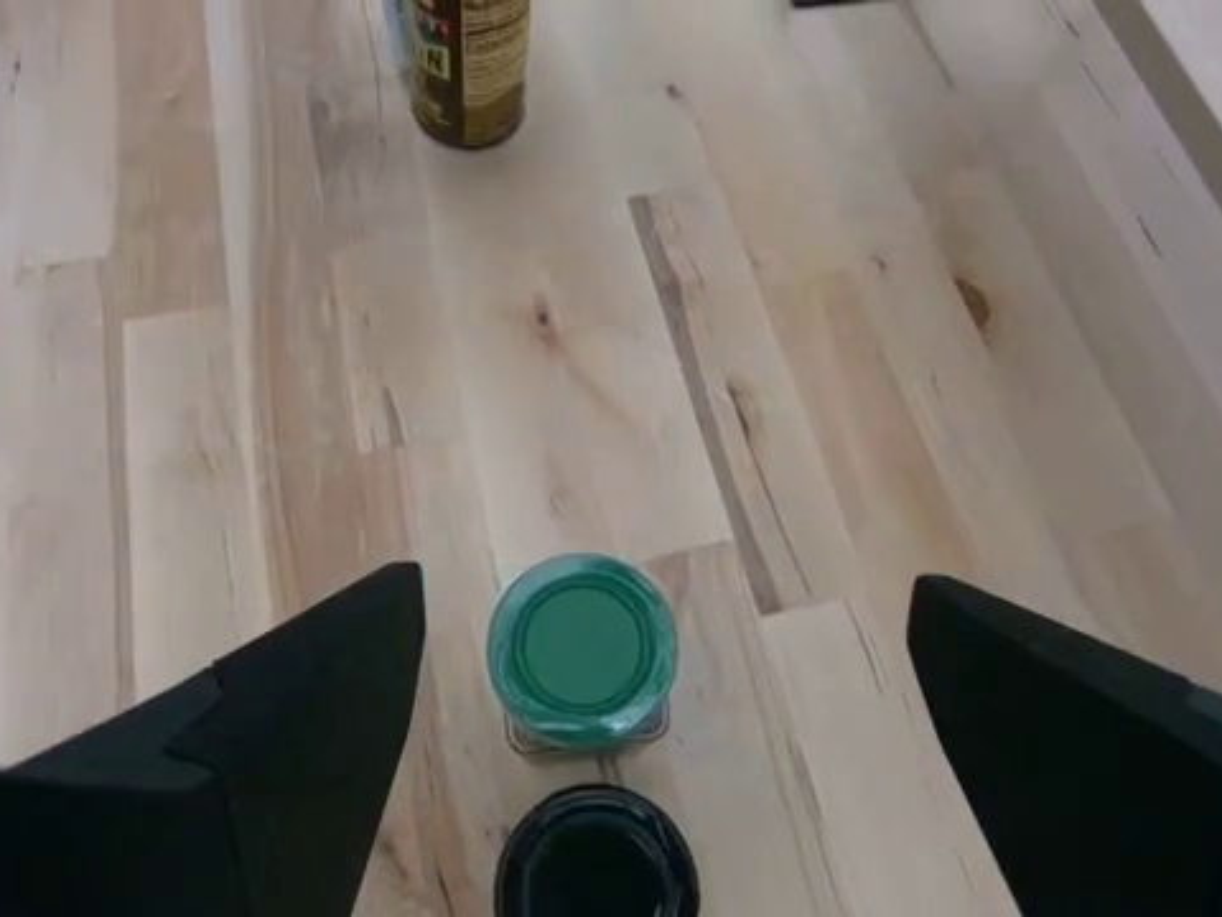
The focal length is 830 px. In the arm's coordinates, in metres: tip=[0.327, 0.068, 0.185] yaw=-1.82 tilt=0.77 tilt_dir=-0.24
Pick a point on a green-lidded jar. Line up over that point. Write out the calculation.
Green-lidded jar: pixel (581, 643)
Where the gripper would land: (642, 698)
Error right in the image: about -0.014 m
Error up in the image: about 0.013 m
Image right, in the arm's axes = (cos(yaw), sin(yaw)) = (cos(-1.82), sin(-1.82)) = (-0.247, -0.969)
Image up, in the arm's axes = (-sin(yaw), cos(yaw)) = (0.969, -0.247)
Move = error right * image right + error up * image up = -0.014 * (-0.247, -0.969) + 0.013 * (0.969, -0.247) = (0.016, 0.010) m
New position = tip + move = (0.327, 0.068) + (0.016, 0.010) = (0.343, 0.078) m
Length of the move = sqrt(0.016^2 + 0.010^2) = 0.019 m
Lined up before moving (within 0.02 m)? 0.019 < 0.02, so yes
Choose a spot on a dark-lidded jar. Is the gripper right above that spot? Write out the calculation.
Dark-lidded jar: pixel (596, 862)
Where the gripper would land: (642, 698)
Error right in the image: about -0.010 m
Error up in the image: about -0.034 m
Image right, in the arm's axes = (cos(yaw), sin(yaw)) = (cos(-1.82), sin(-1.82)) = (-0.247, -0.969)
Image up, in the arm's axes = (-sin(yaw), cos(yaw)) = (0.969, -0.247)
Move = error right * image right + error up * image up = -0.010 * (-0.247, -0.969) + (-0.034) * (0.969, -0.247) = (-0.030, 0.018) m
New position = tip + move = (0.327, 0.068) + (-0.030, 0.018) = (0.297, 0.086) m
Length of the move = sqrt((-0.030)^2 + 0.018^2) = 0.035 m
Lined up (within 0.02 m)? 0.035 >= 0.02, so no
